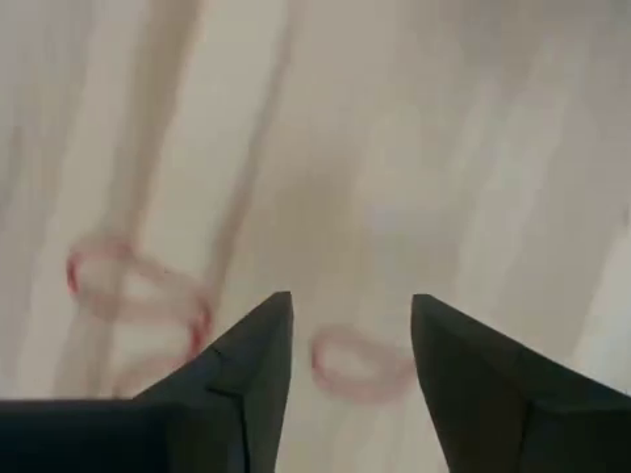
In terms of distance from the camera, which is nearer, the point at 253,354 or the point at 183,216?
the point at 253,354

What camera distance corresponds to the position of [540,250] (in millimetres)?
217

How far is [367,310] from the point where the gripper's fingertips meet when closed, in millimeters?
114

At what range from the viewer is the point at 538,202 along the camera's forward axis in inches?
8.45

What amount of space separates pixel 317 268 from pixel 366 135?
0.231 feet

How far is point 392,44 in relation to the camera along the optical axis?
0.207 metres

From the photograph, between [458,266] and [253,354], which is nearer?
[253,354]

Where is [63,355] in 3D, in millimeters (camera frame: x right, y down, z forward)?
(-132, 62, 222)

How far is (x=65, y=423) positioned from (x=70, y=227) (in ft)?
0.685

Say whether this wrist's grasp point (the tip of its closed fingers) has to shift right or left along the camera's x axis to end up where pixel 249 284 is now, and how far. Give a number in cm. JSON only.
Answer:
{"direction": "left", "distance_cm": 4.4}

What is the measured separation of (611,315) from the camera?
0.724 ft

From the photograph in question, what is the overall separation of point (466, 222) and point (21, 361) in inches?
9.52

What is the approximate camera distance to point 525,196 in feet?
0.703

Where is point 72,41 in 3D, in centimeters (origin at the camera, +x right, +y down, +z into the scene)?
(-11.8, -9.5, 20.6)

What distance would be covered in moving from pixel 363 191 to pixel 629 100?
0.138m

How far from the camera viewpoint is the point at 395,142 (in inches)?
8.32

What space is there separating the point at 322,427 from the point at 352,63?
0.614 feet

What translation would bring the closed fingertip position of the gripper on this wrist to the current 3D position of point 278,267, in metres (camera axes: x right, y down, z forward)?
(-0.029, -0.004, 0.108)

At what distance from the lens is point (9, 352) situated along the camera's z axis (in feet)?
0.726

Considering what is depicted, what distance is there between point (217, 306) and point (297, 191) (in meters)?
0.072

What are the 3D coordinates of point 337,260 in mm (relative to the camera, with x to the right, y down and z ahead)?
(11, 12, 217)

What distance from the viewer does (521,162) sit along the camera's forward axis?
0.213 m

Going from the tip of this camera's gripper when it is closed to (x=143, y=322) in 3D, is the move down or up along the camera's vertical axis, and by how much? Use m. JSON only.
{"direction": "down", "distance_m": 0.025}

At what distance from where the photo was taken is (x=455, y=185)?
0.701 ft

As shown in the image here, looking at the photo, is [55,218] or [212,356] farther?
[55,218]
